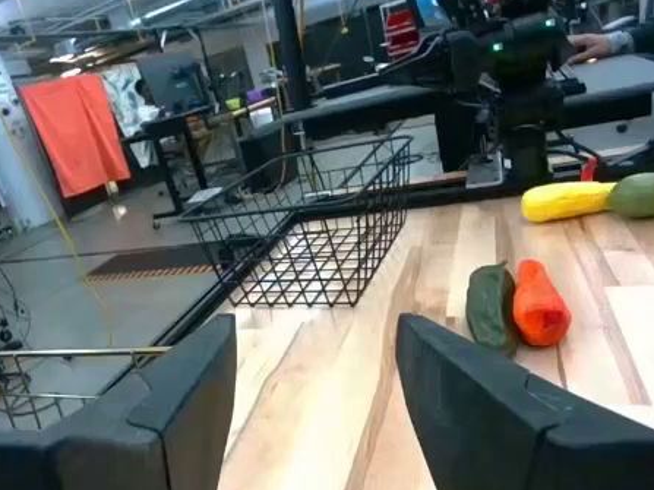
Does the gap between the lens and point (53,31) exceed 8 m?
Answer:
Nope
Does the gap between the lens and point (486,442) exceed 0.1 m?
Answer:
Nope
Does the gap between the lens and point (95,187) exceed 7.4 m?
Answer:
Nope
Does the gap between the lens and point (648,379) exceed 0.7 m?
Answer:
Nope
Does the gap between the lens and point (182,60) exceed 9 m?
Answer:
Nope
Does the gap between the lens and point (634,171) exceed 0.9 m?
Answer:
Nope
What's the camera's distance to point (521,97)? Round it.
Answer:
0.65 m
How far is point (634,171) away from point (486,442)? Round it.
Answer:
0.72 m
